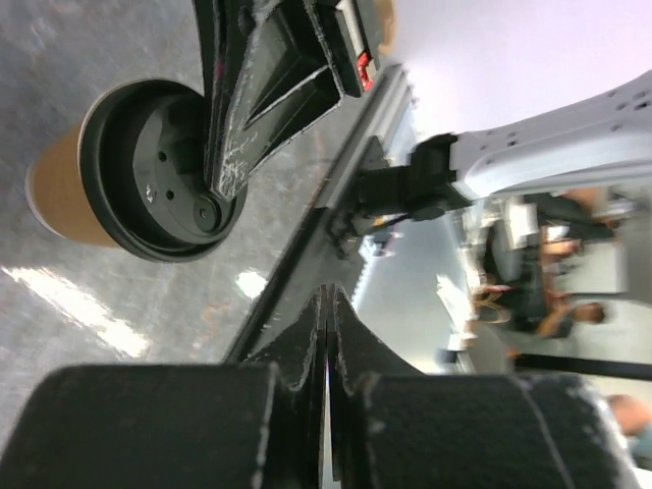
How much distance separates the camera from the point at (290, 310)?

416 millimeters.

Can you see whether the point at (397, 186) or the point at (597, 340) is farther from the camera?

The point at (597, 340).

Which is the far one, the point at (559, 299) or the point at (146, 413)?

The point at (559, 299).

Estimate how far from the lens the point at (345, 195) is.

507 millimeters.

What depth would a depth sensor at the camera report for the point at (601, 374)?

3484 millimeters.

What's the spatial distance between the point at (601, 374) and the point at (559, 299)?

723 millimeters.

